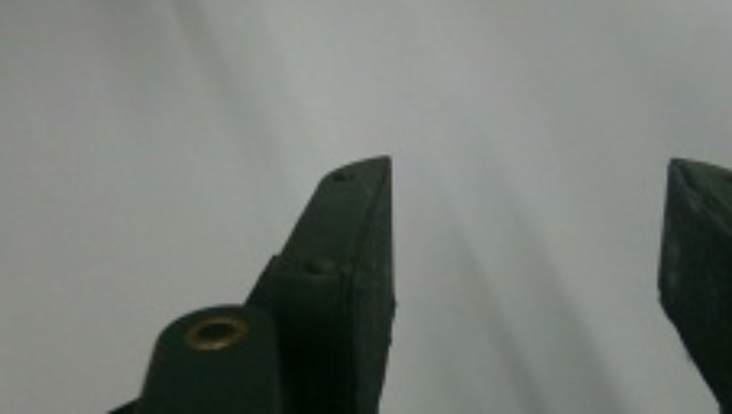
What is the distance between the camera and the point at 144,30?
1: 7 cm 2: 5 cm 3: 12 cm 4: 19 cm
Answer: 4
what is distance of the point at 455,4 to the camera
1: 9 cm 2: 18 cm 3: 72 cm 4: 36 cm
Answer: 2
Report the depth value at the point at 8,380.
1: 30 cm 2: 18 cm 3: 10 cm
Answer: 2
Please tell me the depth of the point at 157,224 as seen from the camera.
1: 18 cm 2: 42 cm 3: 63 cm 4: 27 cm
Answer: 1
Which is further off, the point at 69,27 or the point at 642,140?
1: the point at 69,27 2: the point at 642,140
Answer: 1
